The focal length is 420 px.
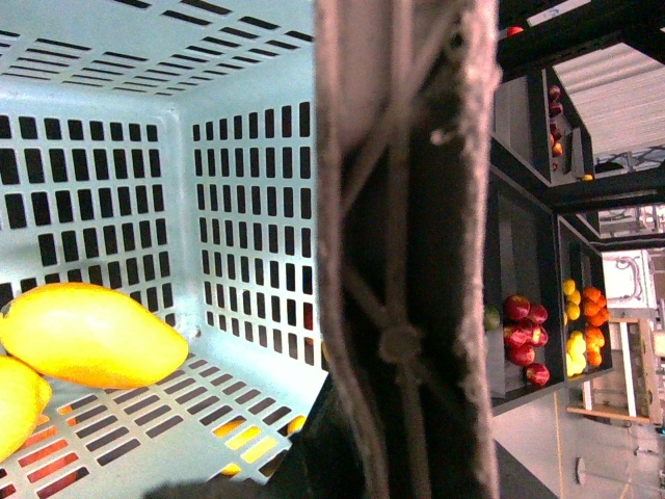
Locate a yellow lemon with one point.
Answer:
(94, 334)

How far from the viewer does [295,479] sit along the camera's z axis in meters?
0.055
